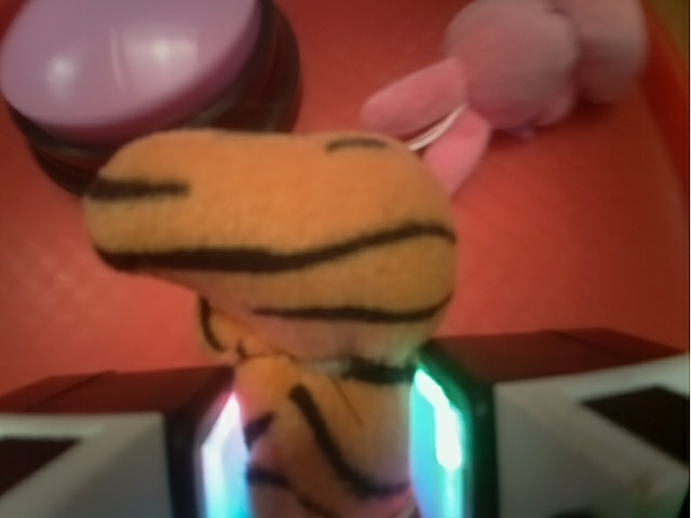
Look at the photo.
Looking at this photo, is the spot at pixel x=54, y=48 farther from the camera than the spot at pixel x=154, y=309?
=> nope
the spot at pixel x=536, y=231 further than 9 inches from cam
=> nope
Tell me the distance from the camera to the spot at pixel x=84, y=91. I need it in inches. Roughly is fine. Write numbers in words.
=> three inches
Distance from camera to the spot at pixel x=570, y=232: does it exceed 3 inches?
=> yep
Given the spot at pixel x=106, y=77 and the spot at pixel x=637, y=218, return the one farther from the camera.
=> the spot at pixel x=637, y=218
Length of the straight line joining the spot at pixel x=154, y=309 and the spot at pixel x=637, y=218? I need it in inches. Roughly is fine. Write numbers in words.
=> seven inches
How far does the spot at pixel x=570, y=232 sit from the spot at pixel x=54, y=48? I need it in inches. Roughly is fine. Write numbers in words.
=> seven inches
